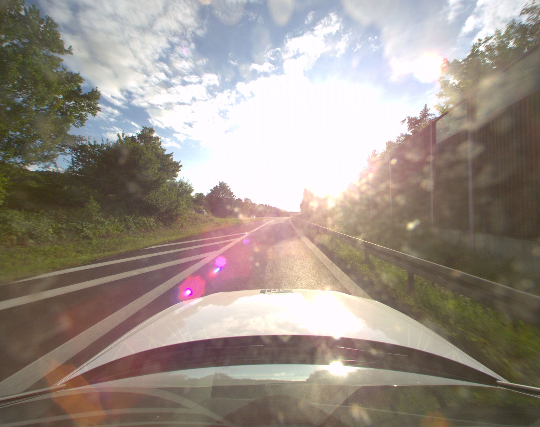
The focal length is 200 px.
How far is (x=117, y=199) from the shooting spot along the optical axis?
15515 millimetres

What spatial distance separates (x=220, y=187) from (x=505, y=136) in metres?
40.3

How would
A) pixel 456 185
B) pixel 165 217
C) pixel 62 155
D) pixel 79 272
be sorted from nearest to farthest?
pixel 79 272
pixel 456 185
pixel 62 155
pixel 165 217

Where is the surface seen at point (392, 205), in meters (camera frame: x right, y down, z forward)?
(6.93, -0.37, 11.80)

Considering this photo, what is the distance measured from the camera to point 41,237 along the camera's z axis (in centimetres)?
823

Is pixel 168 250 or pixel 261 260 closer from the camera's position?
pixel 261 260

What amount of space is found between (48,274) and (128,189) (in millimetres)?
11246

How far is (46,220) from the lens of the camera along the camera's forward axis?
885 centimetres

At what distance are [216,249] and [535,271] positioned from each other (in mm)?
8835

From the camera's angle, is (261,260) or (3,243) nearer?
(261,260)

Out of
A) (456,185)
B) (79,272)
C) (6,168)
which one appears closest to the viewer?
(79,272)

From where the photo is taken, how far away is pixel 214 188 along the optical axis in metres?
40.3

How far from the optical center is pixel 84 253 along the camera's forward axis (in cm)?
859

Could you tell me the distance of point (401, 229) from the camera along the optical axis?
9.27 meters

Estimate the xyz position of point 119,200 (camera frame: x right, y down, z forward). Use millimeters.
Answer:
(-11711, -855, 15313)

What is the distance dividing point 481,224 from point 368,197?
1121 cm

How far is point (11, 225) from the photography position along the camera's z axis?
23.7 feet

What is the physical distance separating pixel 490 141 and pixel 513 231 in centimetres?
240

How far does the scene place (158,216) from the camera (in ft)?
57.4

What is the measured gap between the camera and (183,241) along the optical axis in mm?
11002

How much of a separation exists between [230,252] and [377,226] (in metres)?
8.70

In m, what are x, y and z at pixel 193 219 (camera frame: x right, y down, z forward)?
(-9.47, 0.87, 23.68)
